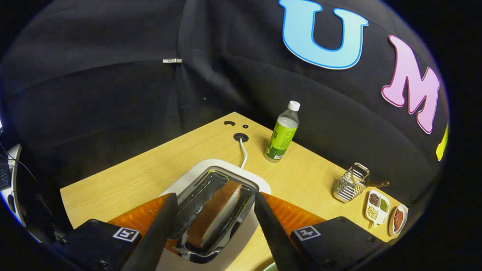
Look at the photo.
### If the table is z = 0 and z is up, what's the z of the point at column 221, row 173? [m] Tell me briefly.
Its height is 0.164 m.

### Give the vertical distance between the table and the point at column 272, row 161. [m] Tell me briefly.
Its height is 0.000 m.

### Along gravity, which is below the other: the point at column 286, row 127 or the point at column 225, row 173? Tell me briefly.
The point at column 286, row 127 is lower.

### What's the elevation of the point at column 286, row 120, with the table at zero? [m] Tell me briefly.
It's 0.156 m up.

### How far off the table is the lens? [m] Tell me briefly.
It's 0.346 m up.

